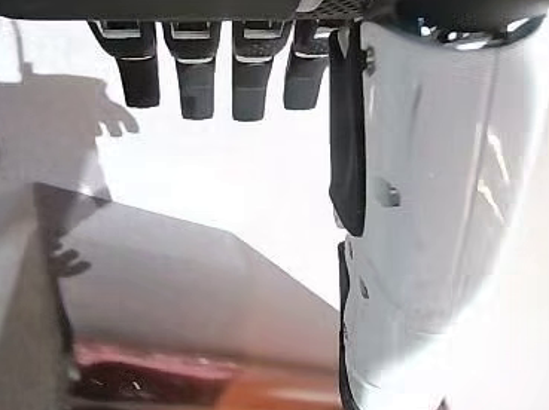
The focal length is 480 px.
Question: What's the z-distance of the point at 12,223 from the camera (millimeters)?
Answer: 529 millimeters

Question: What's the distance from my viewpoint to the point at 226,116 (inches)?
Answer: 26 inches

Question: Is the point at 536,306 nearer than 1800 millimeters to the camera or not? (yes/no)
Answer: yes

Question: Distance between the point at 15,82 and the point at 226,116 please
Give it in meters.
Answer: 0.28 meters

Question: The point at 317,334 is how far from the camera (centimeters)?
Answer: 37 centimeters

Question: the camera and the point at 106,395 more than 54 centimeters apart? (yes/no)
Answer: no

